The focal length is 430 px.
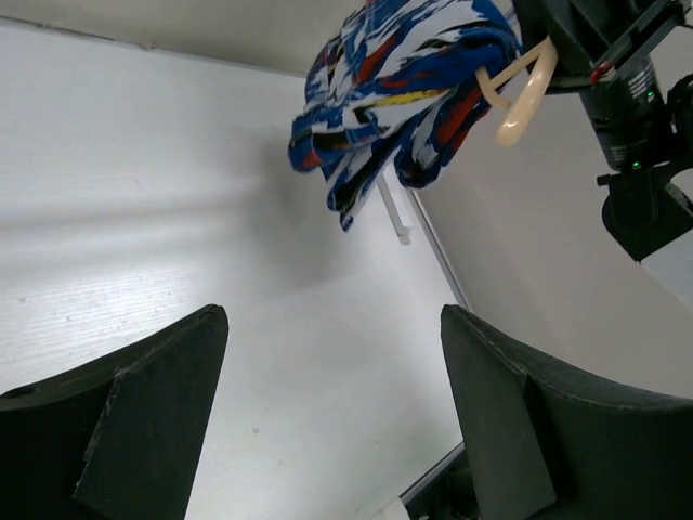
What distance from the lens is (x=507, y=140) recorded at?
1.113 feet

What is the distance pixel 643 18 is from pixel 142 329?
1.745 ft

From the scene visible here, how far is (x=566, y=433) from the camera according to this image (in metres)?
0.06

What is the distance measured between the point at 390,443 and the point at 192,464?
517 millimetres

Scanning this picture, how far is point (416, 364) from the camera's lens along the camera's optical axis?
2.224 feet

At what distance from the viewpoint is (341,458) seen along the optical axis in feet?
1.74

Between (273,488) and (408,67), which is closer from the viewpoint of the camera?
(408,67)

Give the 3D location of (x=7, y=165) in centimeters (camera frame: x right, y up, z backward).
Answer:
(-35.0, 10.3, -42.9)

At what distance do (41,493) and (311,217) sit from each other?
612mm

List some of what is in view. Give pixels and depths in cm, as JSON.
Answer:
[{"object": "trousers", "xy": [401, 87], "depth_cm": 40.2}]

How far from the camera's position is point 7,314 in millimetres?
380

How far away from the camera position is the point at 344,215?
532 millimetres

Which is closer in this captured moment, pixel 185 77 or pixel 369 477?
pixel 369 477

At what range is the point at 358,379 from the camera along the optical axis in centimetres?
59.7

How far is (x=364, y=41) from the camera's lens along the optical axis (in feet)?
1.47

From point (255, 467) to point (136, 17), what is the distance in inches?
23.79

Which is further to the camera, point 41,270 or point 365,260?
point 365,260

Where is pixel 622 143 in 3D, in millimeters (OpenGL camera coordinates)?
(249, 112, -383)
